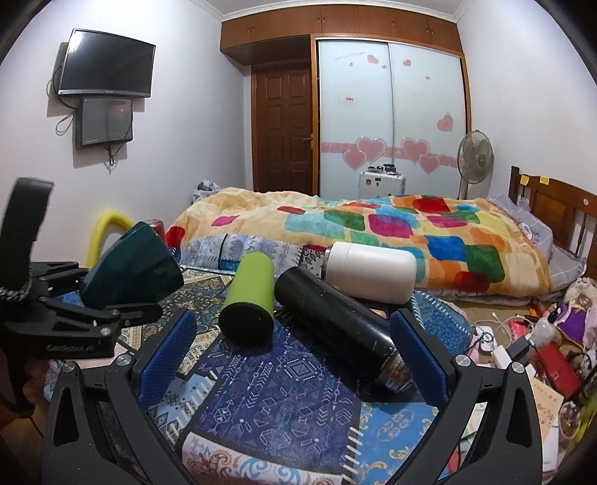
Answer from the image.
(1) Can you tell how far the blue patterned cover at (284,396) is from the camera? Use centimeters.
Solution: Looks like 19.2cm.
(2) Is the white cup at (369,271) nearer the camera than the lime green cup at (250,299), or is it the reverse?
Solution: The lime green cup, I think.
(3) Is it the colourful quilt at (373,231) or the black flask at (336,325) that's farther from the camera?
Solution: The farther one is the colourful quilt.
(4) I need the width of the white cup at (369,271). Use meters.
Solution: My estimate is 0.079m.
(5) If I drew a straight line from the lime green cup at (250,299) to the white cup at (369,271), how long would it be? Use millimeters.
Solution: Somewhere around 166mm.
